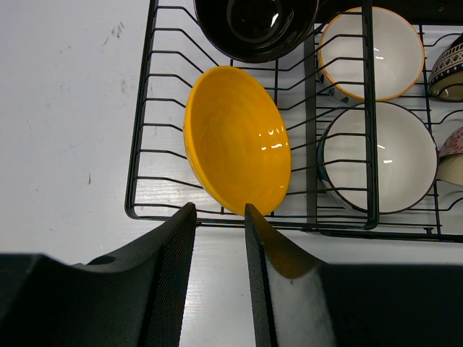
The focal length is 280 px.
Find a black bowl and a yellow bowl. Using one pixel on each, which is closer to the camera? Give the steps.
Black bowl: pixel (251, 30), depth ≈ 29.8 cm
Yellow bowl: pixel (235, 136), depth ≈ 25.0 cm
Depths: 25.0 < 29.8
Closer: yellow bowl
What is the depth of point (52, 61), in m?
0.40
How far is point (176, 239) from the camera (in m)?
0.10
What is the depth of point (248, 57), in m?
0.27
